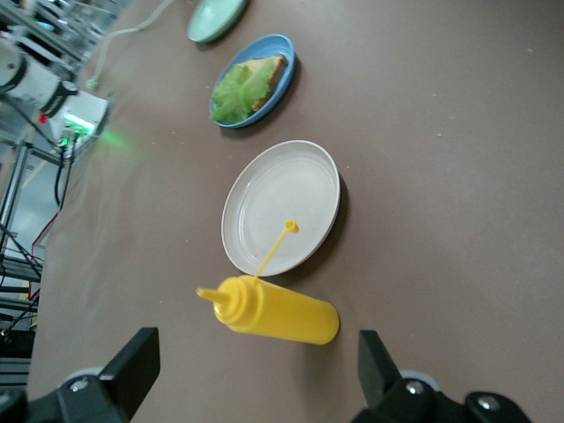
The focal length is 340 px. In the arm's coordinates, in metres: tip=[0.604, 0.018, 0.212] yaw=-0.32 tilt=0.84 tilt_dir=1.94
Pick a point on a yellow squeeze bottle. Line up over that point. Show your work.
Yellow squeeze bottle: pixel (274, 310)
Spot straight below the gripper: (404, 362)
Error right in the image ≈ -0.070 m
Error up in the image ≈ 0.039 m
Image right, in the arm's axes = (cos(yaw), sin(yaw)) = (cos(-0.32), sin(-0.32)) = (0.949, -0.315)
Image up, in the arm's axes = (-sin(yaw), cos(yaw)) = (0.315, 0.949)
Move = error right × image right + error up × image up = -0.070 × (0.949, -0.315) + 0.039 × (0.315, 0.949) = (-0.054, 0.059) m
Target = tip + move = (0.604, 0.018) + (-0.054, 0.059) = (0.550, 0.077) m
Length of the move = √((-0.054)² + 0.059²) = 0.080 m
Lined up already (within 0.02 m)? 0.080 ≥ 0.02, so no
